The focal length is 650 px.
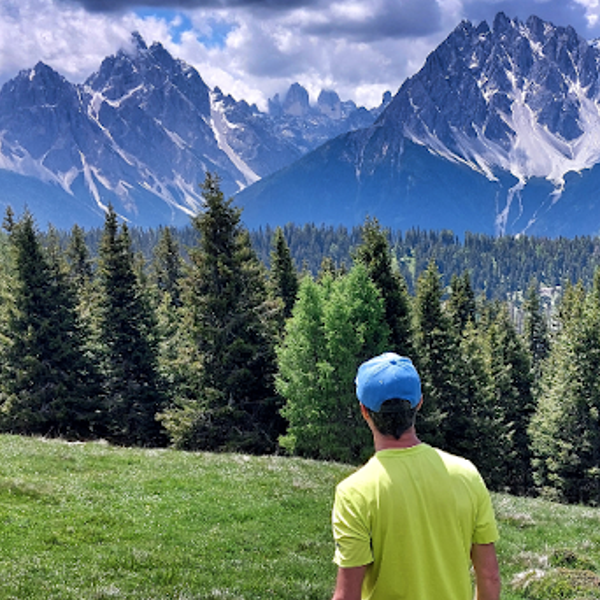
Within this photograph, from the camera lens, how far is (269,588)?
12909 mm

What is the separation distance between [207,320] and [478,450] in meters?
20.3

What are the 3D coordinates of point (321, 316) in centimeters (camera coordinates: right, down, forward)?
(140, 111, 3903)

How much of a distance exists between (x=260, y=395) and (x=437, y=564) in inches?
1467

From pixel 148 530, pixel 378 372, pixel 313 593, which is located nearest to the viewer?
pixel 378 372

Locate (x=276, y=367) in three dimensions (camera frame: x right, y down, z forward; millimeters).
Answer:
(-1409, 4372, 40964)

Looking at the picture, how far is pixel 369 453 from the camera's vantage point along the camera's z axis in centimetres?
3950

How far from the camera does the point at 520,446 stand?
52.7 metres

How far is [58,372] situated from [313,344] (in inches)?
678

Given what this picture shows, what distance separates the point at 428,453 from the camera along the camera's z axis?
3.73m

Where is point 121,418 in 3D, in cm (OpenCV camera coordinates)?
(-1203, 826, 4515)

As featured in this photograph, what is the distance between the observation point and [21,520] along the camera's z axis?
15.1 metres

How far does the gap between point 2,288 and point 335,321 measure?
23.4 metres

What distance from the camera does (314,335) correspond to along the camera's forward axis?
126 ft

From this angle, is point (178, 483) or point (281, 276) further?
point (281, 276)

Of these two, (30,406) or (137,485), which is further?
(30,406)

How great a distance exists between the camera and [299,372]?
37411mm

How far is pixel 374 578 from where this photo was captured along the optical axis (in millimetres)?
3650

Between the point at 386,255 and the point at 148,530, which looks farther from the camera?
the point at 386,255

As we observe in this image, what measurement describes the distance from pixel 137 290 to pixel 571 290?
154ft

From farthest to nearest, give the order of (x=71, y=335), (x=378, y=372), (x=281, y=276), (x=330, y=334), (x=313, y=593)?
(x=281, y=276) → (x=71, y=335) → (x=330, y=334) → (x=313, y=593) → (x=378, y=372)

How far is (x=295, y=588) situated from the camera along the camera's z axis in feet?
42.7

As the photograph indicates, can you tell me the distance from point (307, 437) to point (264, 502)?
736 inches
